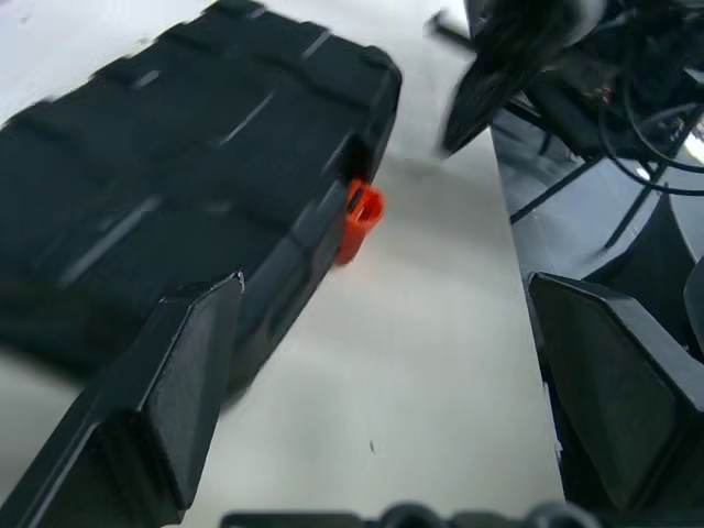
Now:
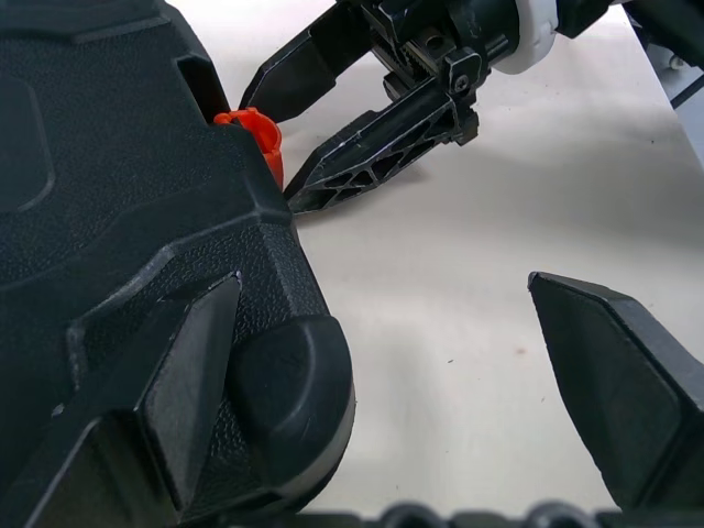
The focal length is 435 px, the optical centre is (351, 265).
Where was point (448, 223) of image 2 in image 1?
hidden
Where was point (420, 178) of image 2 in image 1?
hidden
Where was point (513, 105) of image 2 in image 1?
hidden
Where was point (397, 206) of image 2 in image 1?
hidden
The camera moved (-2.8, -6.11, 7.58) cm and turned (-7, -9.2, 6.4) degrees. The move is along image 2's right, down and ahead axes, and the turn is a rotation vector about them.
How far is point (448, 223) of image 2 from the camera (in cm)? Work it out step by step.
Same point in image 1: hidden, so can't triangulate
Depth ≈ 18.2 cm
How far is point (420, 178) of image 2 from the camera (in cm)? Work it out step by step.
Same point in image 1: hidden, so can't triangulate
Depth ≈ 19.4 cm
